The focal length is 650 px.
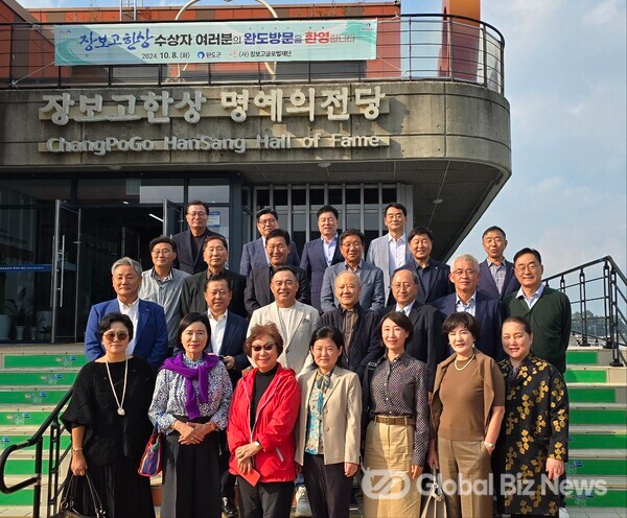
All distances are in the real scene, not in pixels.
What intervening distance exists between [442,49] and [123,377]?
799 centimetres

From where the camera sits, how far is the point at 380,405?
4.25 metres

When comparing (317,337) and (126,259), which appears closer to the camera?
(317,337)

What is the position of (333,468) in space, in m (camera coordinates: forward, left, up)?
(4.10, -0.13, -1.31)

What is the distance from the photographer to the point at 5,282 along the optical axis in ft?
37.1

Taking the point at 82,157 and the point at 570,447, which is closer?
the point at 570,447

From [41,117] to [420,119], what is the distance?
6.03 meters

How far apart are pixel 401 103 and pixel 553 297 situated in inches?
227

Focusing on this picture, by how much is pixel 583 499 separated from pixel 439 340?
2.20m

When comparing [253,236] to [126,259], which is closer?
[126,259]

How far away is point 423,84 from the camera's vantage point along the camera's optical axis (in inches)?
402

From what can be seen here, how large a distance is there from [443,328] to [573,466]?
2484mm

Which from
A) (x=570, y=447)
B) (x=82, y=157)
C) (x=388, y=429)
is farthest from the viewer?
(x=82, y=157)

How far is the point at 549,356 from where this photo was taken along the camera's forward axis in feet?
16.6

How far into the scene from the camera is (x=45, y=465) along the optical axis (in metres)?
6.38

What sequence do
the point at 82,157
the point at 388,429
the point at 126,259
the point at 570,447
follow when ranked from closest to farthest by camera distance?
the point at 388,429 → the point at 126,259 → the point at 570,447 → the point at 82,157

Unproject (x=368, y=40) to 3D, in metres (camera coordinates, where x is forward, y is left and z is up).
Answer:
(10.16, -0.85, 3.40)

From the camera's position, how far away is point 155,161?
34.4 feet

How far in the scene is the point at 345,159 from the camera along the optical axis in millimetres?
10352

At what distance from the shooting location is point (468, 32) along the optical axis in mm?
10430

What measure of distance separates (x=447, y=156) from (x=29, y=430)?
22.6ft

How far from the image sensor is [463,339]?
428 centimetres

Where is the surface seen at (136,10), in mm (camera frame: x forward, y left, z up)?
(13984, 3784, 5302)
